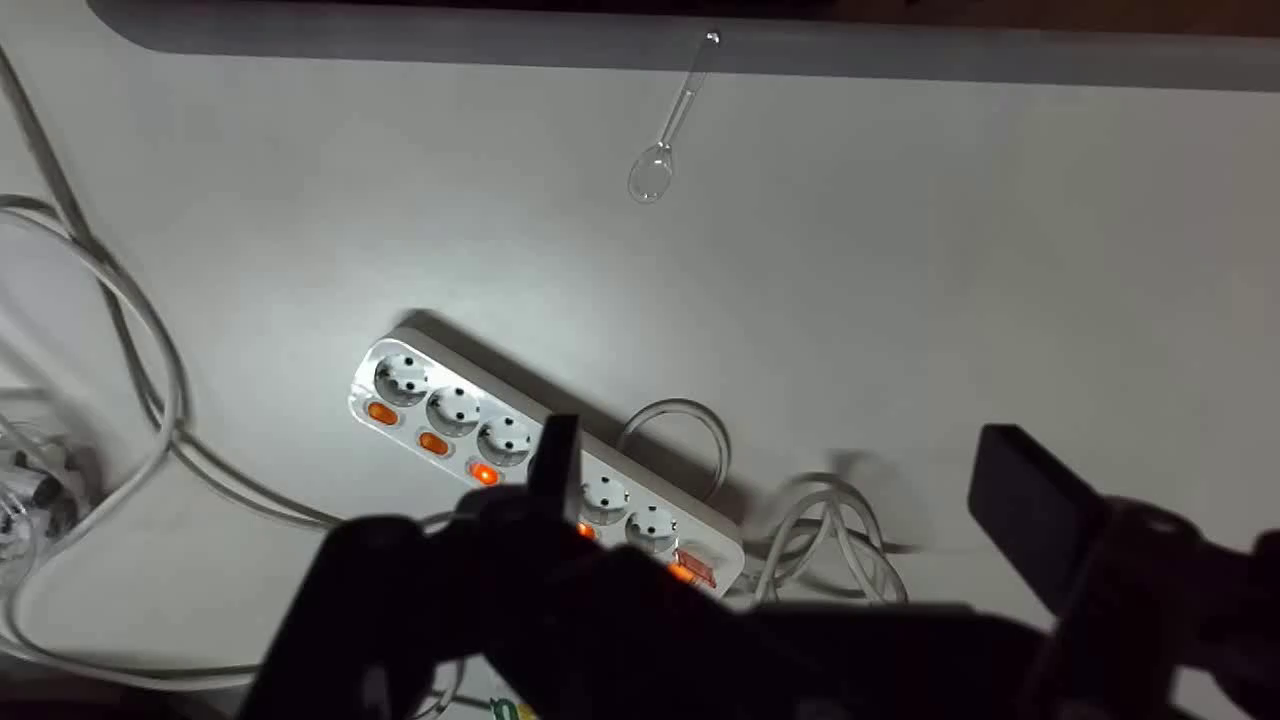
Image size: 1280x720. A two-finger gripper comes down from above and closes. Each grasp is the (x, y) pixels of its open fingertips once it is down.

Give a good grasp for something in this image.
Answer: [[827, 554], [857, 504]]

